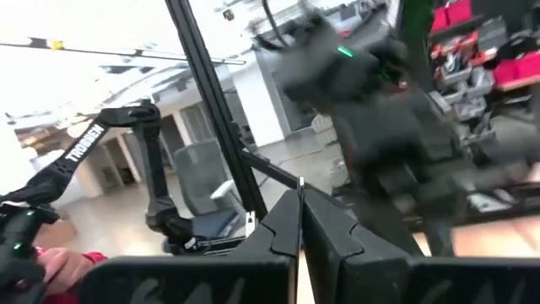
1. Which object, the surface at <343, 85> or the surface at <223, 195>, has more distance to the camera? Return JSON.
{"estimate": "surface at <223, 195>"}
2. Estimate how far from the lens the surface at <289, 241> is. I need it in m. Return JSON.
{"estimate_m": 0.06}
3. How much distance separates the camera from the surface at <377, 198>? I need it in m. Return JSON.
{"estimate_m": 0.20}
